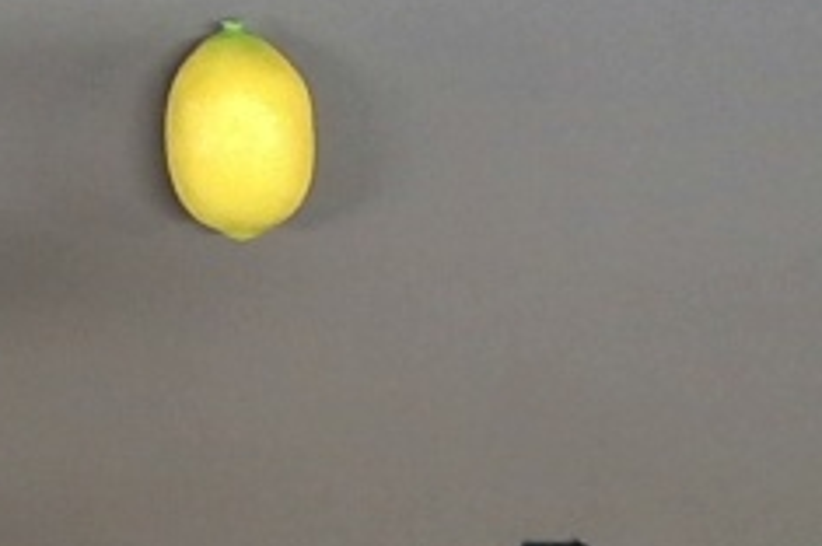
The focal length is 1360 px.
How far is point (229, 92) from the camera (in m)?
0.550
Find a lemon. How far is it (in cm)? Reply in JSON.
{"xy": [239, 131], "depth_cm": 54.7}
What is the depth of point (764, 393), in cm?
62.9
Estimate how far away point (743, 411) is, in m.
0.630
